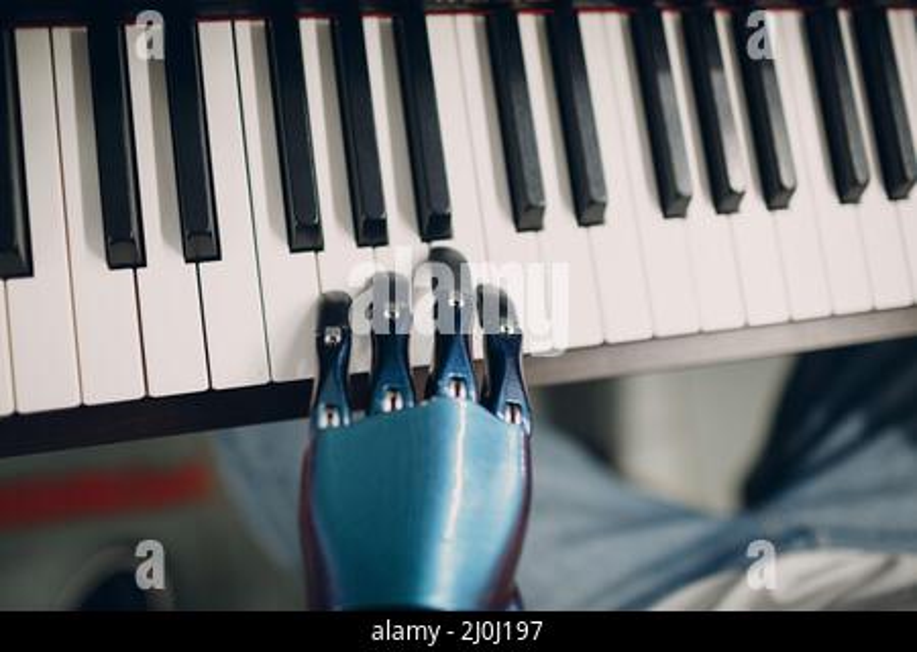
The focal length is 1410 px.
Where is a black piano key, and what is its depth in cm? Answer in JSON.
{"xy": [115, 141], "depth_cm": 53.7}
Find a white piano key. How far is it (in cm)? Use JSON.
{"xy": [88, 243], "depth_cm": 53.6}
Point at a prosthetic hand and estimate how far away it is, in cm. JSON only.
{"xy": [416, 457], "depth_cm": 47.1}
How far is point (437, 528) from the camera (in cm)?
45.8
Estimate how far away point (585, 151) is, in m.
0.57
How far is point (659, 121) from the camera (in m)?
0.58
